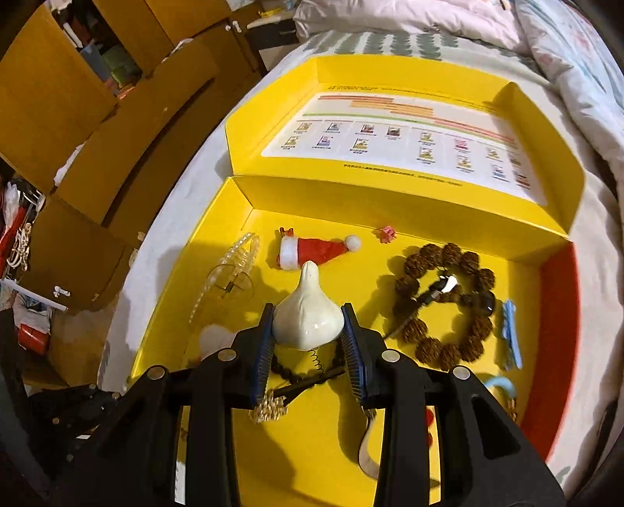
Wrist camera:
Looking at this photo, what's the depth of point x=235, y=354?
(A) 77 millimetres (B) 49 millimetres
A

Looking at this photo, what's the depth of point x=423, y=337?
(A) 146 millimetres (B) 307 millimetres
A

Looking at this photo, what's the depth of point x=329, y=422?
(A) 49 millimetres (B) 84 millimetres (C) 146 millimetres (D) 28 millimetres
C

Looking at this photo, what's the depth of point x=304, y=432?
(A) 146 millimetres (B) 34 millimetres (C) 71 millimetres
A

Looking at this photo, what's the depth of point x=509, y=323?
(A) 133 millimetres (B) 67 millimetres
A

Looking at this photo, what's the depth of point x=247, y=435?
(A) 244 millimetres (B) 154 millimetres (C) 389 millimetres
B

